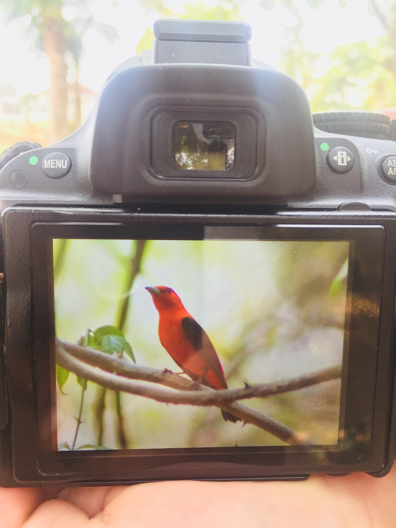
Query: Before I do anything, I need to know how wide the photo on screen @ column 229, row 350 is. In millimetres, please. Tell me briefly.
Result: The estimated width of the photo on screen @ column 229, row 350 is 59mm.
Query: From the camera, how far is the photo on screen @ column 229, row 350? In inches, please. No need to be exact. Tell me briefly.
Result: The camera is separated from the photo on screen @ column 229, row 350 by 5in.
